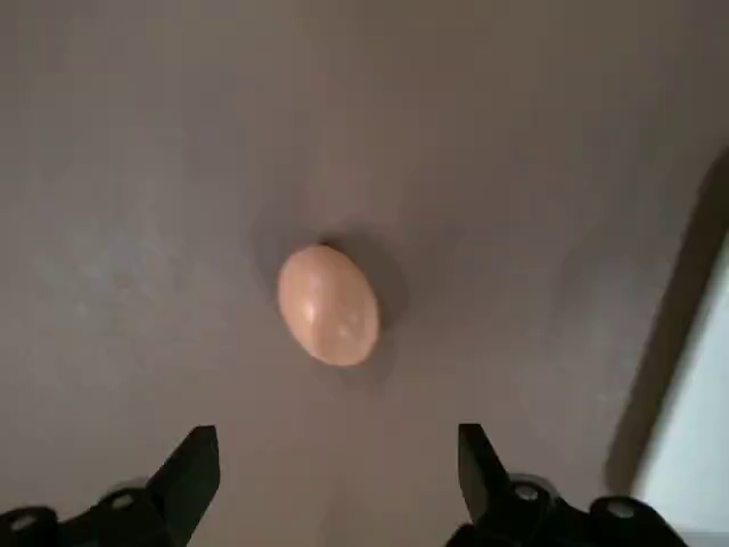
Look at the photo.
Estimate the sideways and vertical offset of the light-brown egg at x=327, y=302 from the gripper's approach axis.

0.9 centimetres to the left and 3.8 centimetres up

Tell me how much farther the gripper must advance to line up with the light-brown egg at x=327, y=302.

roughly 4.6 centimetres

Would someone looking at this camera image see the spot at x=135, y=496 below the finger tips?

yes

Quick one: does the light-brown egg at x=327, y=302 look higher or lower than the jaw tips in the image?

higher

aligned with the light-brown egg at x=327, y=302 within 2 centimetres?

no

